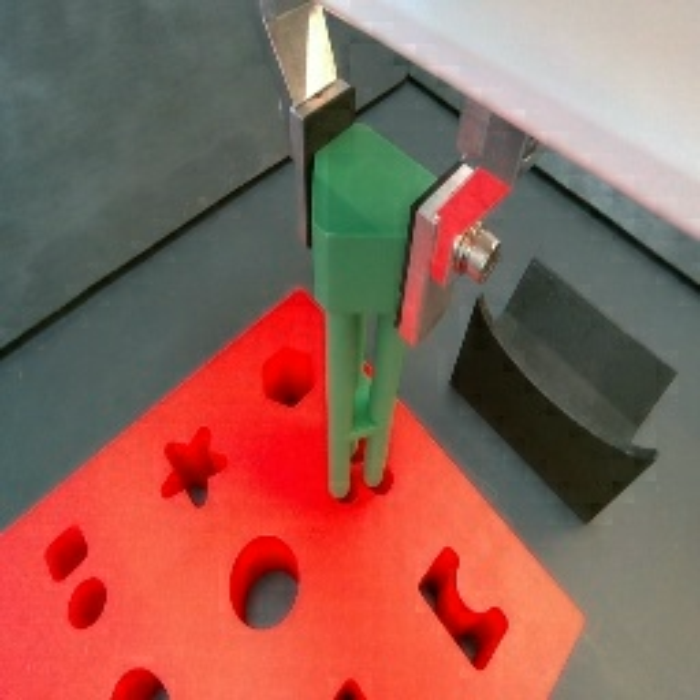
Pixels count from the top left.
### Could you work out the distance between the surface at (280, 280) and the surface at (362, 165) in millimeters?
250 mm

### The surface at (482, 313) to the surface at (94, 397), how far in millimeters?
284 mm

### Please report the distance between the lens and the surface at (187, 501). Use millimeters.
235 mm

